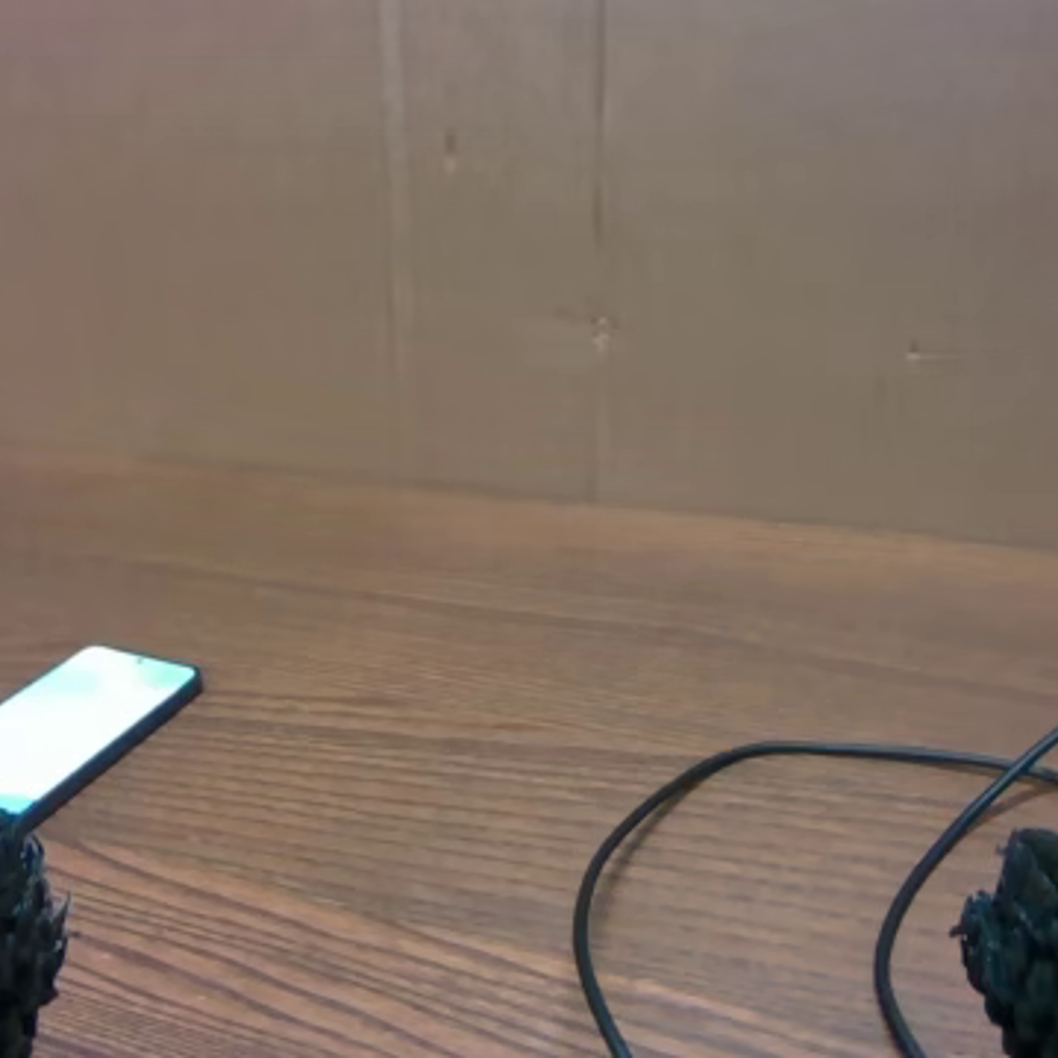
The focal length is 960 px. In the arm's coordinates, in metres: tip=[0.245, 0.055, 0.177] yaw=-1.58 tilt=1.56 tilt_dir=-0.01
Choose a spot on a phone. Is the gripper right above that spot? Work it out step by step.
Phone: pixel (19, 762)
Spot straight below the gripper: below the picture
Gap right in the picture ≈ -0.222 m
Gap up in the picture ≈ 0.245 m
Picture right, in the arm's axes = (cos(yaw), sin(yaw)) = (cos(-1.58), sin(-1.58)) = (-0.009, -1.000)
Picture up, in the arm's axes = (-sin(yaw), cos(yaw)) = (1.000, -0.009)
Move = gap right × picture right + gap up × picture up = -0.222 × (-0.009, -1.000) + 0.245 × (1.000, -0.009) = (0.247, 0.220) m
Target = tip + move = (0.245, 0.055) + (0.247, 0.220) = (0.492, 0.275) m
Length of the move = √(0.247² + 0.220²) = 0.331 m
Lined up (within 0.02 m)? 0.331 ≥ 0.02, so no
